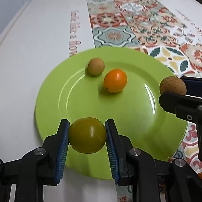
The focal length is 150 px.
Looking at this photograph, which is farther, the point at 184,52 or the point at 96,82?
the point at 184,52

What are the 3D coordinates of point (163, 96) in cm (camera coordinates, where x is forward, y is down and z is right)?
(12.6, -0.3, 5.5)

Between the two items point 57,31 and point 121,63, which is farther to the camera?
point 57,31

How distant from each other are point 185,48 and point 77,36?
0.26 m

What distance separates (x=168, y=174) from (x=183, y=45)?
1.095 ft

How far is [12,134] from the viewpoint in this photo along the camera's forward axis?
19.6 cm

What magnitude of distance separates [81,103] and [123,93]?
0.07m

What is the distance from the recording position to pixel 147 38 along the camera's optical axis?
0.32 metres

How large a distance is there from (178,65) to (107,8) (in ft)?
1.01

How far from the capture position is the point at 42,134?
176 mm

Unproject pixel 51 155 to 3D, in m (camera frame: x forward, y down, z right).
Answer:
(0.081, 0.033, -0.028)

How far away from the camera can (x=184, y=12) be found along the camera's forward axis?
0.43 m

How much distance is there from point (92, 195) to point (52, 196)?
0.05m

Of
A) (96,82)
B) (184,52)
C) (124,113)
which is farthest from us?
(184,52)

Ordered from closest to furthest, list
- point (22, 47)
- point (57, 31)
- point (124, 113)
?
point (124, 113), point (22, 47), point (57, 31)

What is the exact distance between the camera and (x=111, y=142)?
0.10 metres

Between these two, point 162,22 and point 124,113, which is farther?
point 162,22

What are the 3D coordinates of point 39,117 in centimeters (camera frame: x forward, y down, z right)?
(18.9, 2.4, -8.1)

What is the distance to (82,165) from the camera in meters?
0.16

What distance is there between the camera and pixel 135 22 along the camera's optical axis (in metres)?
0.36

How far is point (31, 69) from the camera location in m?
0.27

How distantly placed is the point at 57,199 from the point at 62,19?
1.431 ft

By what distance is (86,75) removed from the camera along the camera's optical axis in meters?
0.25
